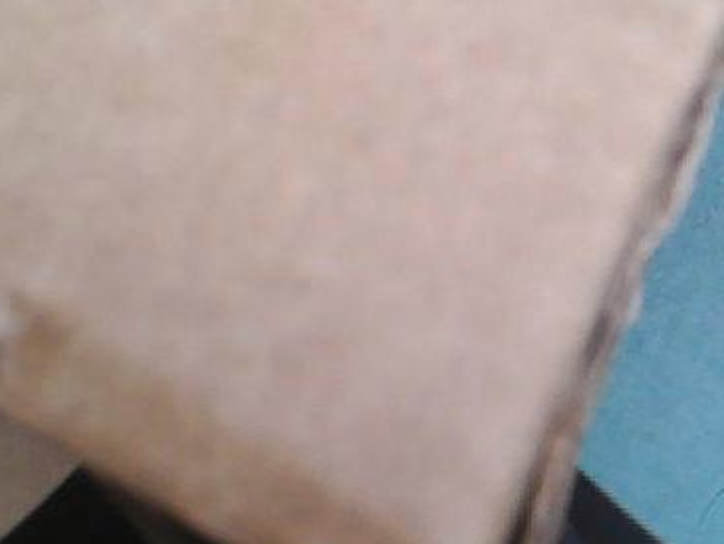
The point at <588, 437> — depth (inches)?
about 9.6 in
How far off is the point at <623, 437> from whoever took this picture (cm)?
about 24.4 cm
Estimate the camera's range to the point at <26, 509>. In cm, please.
about 24.8 cm
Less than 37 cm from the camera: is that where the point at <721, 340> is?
yes
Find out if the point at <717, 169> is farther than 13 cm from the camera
yes
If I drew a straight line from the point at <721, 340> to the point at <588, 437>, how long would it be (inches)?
about 1.6 in
